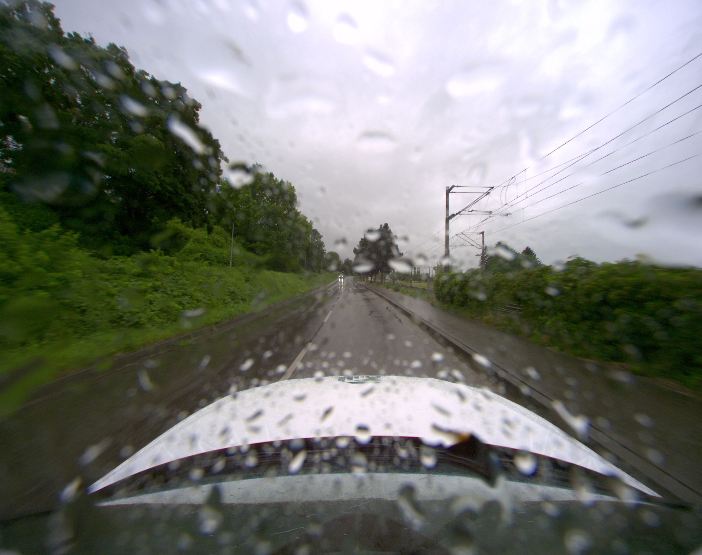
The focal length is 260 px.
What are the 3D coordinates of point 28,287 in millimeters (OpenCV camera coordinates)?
(-5958, 207, 4777)

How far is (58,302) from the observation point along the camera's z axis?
5.15m

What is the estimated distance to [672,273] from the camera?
11.8 feet

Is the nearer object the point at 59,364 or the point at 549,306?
the point at 59,364

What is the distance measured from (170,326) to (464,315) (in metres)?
8.99

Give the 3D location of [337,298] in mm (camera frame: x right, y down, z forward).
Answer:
(-1358, 1620, 19043)

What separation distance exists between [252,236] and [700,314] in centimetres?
4420

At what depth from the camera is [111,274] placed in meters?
7.94

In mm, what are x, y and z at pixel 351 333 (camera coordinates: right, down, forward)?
(-126, 1553, 7183)

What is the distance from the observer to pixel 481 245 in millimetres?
28992

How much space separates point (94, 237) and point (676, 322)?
2075 centimetres

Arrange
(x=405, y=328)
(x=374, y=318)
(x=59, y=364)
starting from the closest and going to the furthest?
(x=59, y=364)
(x=405, y=328)
(x=374, y=318)

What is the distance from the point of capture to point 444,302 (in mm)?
11790

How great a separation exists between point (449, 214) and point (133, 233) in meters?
19.8

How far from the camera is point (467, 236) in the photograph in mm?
29061

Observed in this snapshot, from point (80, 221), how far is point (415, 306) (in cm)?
1759

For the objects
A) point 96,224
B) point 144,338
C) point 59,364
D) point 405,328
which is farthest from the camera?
point 96,224

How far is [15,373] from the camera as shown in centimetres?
346

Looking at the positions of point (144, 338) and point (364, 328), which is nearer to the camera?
point (144, 338)

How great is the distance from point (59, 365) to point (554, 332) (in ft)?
27.1

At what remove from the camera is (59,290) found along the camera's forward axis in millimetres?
5424

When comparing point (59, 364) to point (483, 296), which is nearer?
point (59, 364)

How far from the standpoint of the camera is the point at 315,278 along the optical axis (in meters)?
53.6
